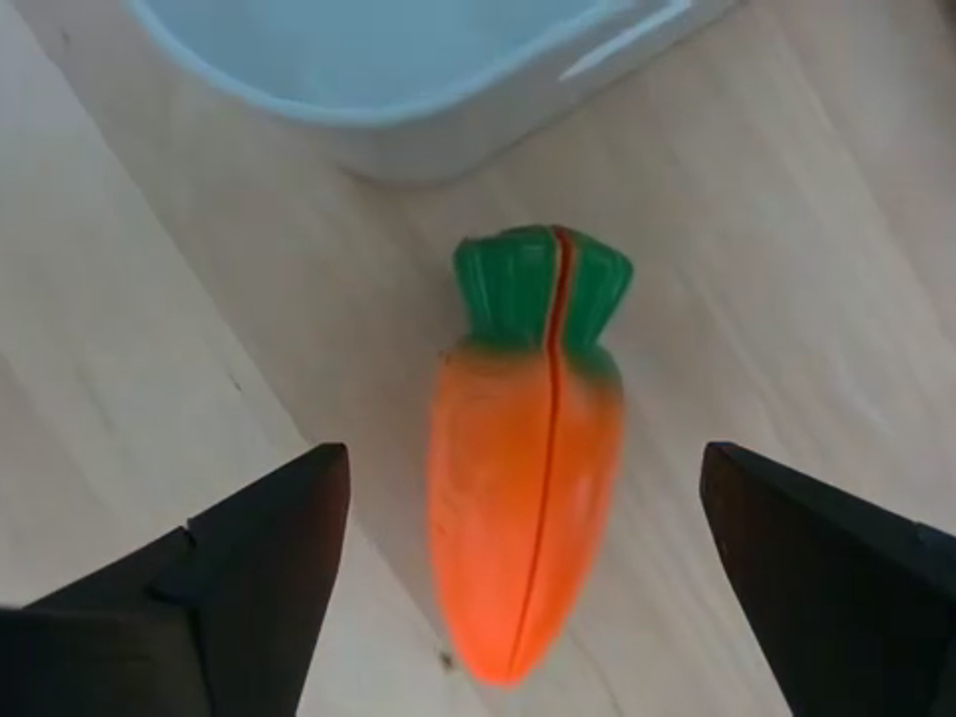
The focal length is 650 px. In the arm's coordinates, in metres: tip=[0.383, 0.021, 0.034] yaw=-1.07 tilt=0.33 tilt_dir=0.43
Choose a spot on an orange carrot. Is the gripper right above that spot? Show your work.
Orange carrot: pixel (526, 496)
Where the gripper would land: (531, 473)
Gap right in the picture ≈ -0.001 m
Gap up in the picture ≈ -0.004 m
Picture right, in the arm's axes = (cos(yaw), sin(yaw)) = (cos(-1.07), sin(-1.07)) = (0.480, -0.877)
Picture up, in the arm's axes = (-sin(yaw), cos(yaw)) = (0.877, 0.480)
Move = gap right * picture right + gap up * picture up = -0.001 * (0.480, -0.877) + (-0.004) * (0.877, 0.480) = (-0.004, -0.001) m
Goal = tip + move = (0.383, 0.021) + (-0.004, -0.001) = (0.379, 0.020) m
Distance to move = sqrt((-0.004)^2 + (-0.001)^2) = 0.004 m
Lined up (within 0.02 m)? 0.004 < 0.02, so yes
